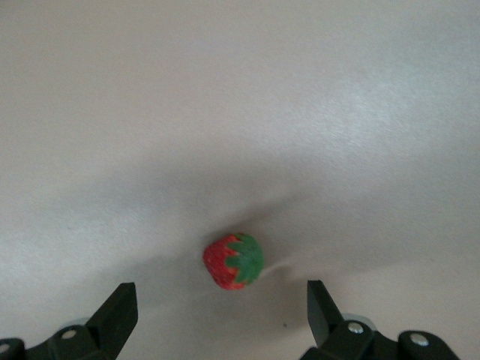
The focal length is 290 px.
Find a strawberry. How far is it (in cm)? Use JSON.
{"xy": [234, 258], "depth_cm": 16.0}
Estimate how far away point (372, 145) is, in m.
0.168
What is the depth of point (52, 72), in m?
0.187
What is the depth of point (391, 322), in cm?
17.5
